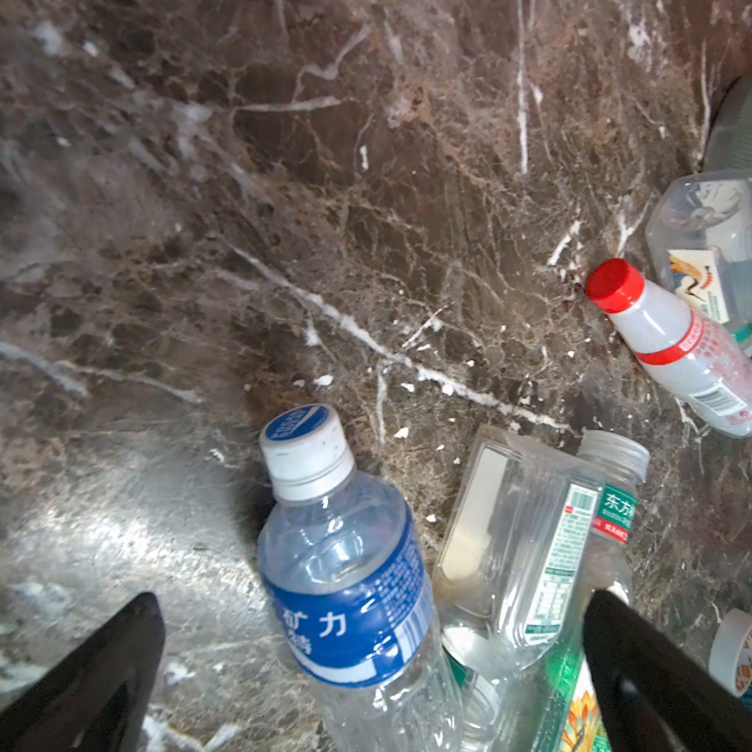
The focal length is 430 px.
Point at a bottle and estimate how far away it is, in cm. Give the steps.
Location: (340, 563)
Opposite edges: (275, 612), (426, 571)
Apparent span = sqrt((426 - 275)**2 + (612 - 571)**2) = 156 px
Real span ~ 5.7 cm
Distance = focal length * real span / apparent span = 430 * 5.7 / 156 = 15.7 cm
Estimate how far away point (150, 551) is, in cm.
16.7
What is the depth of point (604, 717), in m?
0.087
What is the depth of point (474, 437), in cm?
25.5
